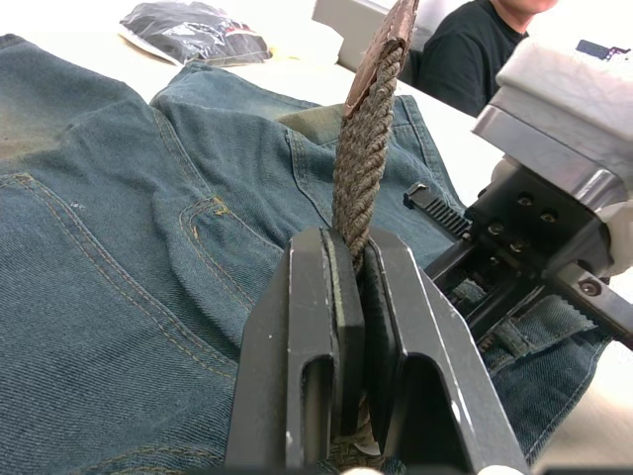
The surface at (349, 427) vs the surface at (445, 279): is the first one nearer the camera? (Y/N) Y
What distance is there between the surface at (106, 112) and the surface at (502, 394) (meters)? 0.306 meters
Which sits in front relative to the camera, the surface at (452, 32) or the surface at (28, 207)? the surface at (28, 207)
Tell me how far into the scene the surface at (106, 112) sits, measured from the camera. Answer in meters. 0.278 meters
